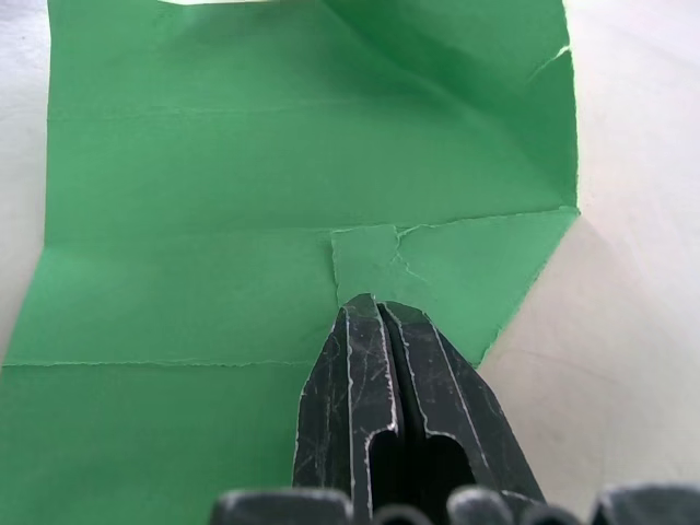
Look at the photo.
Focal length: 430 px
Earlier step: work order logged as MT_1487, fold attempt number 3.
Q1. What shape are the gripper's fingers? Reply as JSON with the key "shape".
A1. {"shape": "tapered"}

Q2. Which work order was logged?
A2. The work order logged was MT_1487.

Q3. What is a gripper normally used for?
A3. grasping and holding objects

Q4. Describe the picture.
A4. A black gripper with scuffed, tapered fingers is over a creased, partly folded sheet of green paper lying on a pale surface.

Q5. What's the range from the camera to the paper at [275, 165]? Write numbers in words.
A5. Fourteen centimetres

